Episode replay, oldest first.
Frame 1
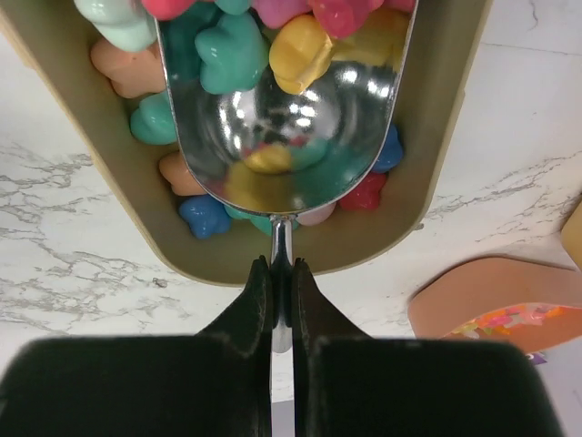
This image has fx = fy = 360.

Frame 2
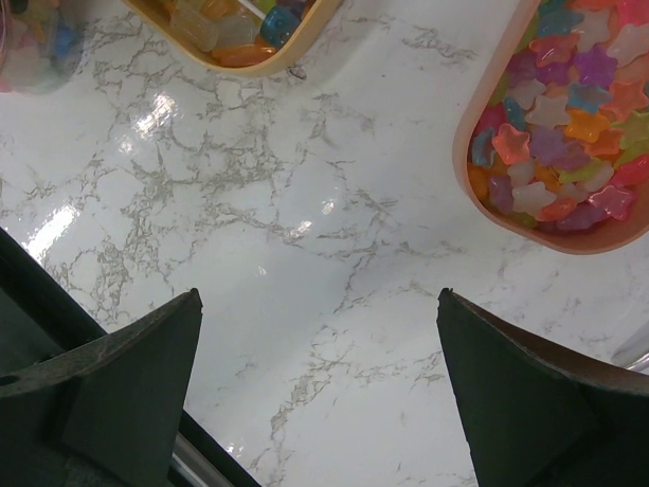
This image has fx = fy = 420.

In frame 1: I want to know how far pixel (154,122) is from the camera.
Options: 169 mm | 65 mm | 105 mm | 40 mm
105 mm
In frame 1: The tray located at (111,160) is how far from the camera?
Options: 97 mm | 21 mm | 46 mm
97 mm
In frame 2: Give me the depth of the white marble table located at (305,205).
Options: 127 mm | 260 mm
260 mm
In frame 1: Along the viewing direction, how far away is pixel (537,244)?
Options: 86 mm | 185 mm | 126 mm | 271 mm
271 mm
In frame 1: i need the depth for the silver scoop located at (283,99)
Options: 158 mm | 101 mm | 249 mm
101 mm
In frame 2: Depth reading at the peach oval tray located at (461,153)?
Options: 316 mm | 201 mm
201 mm
